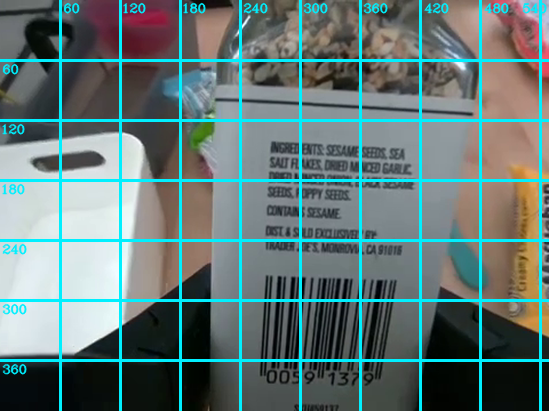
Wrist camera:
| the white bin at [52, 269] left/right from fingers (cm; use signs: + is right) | -18.3 |
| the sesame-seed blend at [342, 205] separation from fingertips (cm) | 5.1 |
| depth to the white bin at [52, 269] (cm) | 30.4 |
